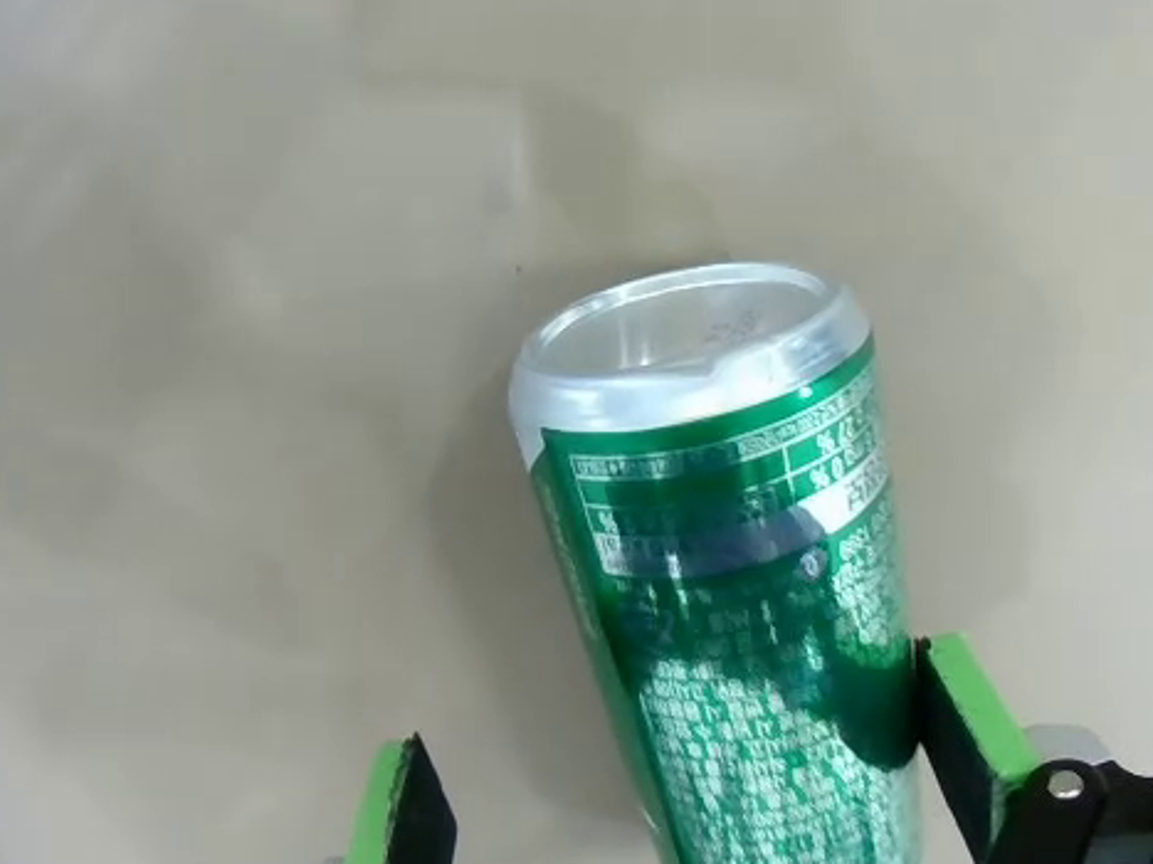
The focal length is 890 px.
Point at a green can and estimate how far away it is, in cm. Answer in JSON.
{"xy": [695, 406], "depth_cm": 10.6}
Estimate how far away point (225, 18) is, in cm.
12.9
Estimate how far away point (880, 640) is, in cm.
12.3
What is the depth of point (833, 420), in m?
0.110
